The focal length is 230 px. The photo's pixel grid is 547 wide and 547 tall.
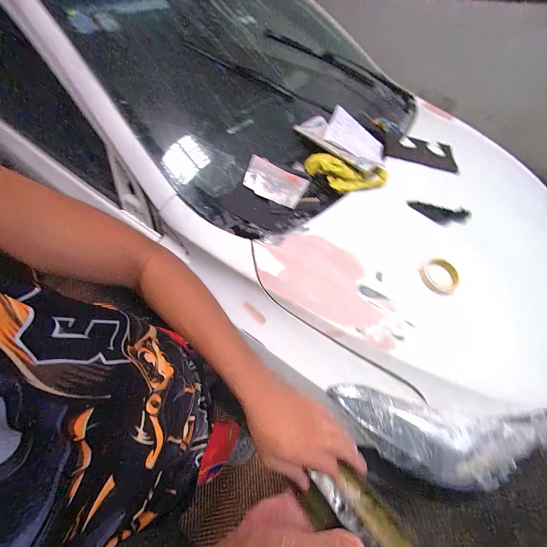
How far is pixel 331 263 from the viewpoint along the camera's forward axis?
1.881 ft

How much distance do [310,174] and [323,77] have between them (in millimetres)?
745

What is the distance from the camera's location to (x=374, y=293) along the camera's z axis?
553 mm

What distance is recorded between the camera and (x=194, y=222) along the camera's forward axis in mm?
578

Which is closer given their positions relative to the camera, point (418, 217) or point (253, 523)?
point (253, 523)

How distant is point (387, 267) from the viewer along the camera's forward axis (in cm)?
59.1

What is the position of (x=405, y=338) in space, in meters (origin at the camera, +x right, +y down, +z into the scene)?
(0.291, 0.143, 0.514)

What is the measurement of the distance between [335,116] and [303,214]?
388 mm

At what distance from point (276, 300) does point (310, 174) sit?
413 millimetres

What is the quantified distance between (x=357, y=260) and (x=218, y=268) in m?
0.35

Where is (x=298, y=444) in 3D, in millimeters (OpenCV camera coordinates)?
(30, 205, 279)

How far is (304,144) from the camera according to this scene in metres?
0.75

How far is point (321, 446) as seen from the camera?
0.947ft

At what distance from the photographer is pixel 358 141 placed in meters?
0.83

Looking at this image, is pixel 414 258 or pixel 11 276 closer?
pixel 11 276

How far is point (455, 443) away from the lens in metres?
0.51

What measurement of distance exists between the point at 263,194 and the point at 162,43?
0.58m

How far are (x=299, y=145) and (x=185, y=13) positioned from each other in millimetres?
471

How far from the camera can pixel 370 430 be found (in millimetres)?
530

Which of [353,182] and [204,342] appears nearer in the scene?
[204,342]

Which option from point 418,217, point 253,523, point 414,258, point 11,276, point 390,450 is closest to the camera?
point 11,276

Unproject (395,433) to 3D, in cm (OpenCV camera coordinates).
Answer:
(26.6, 35.0, 51.0)

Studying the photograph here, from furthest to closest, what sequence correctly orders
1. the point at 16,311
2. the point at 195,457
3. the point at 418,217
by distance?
1. the point at 418,217
2. the point at 195,457
3. the point at 16,311
